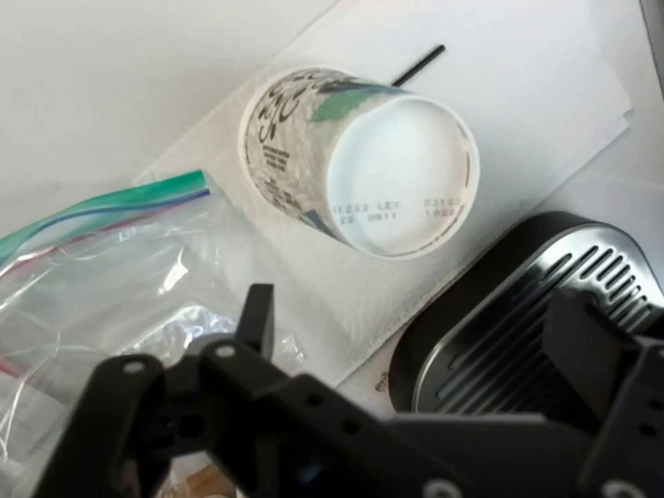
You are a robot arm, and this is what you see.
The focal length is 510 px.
> Between pixel x=319, y=164 and the thin black stick at x=418, y=66, which is nearer the lens?
[A] pixel x=319, y=164
[B] the thin black stick at x=418, y=66
[A] pixel x=319, y=164
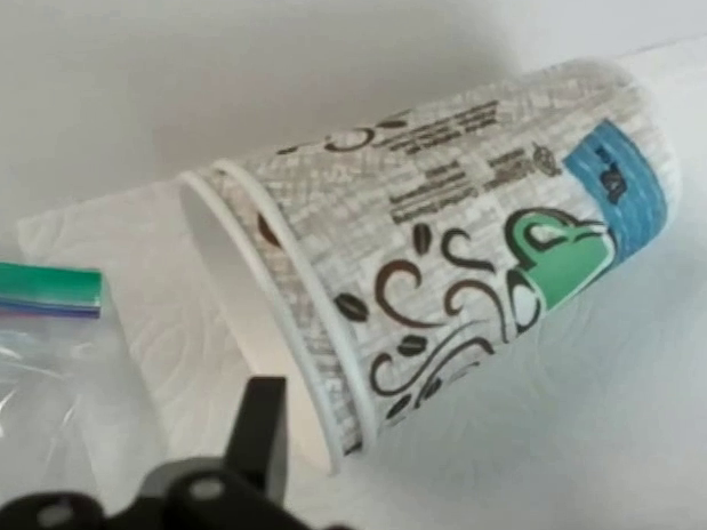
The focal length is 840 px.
> Between the stacked coffee cups at x=460, y=250 and pixel x=336, y=99, which is nearer the lens?
[A] pixel x=336, y=99
[B] the stacked coffee cups at x=460, y=250
[B] the stacked coffee cups at x=460, y=250
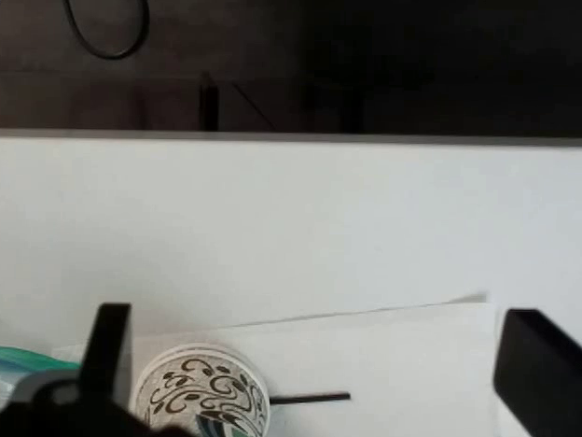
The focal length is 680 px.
> Between pixel x=235, y=307 and pixel x=103, y=434, which is nearer the lens?
[A] pixel x=235, y=307
[B] pixel x=103, y=434
[B] pixel x=103, y=434
